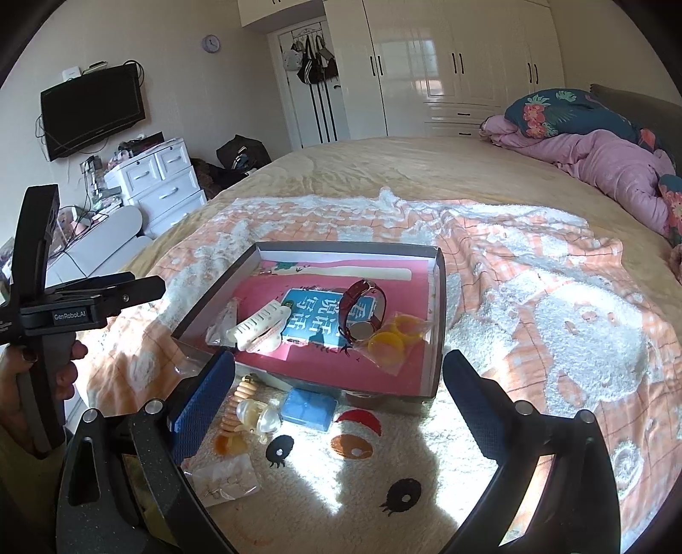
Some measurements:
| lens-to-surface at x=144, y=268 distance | 516 millimetres |
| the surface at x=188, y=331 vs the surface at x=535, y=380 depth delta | 114 millimetres |
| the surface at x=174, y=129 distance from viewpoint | 1500 millimetres |
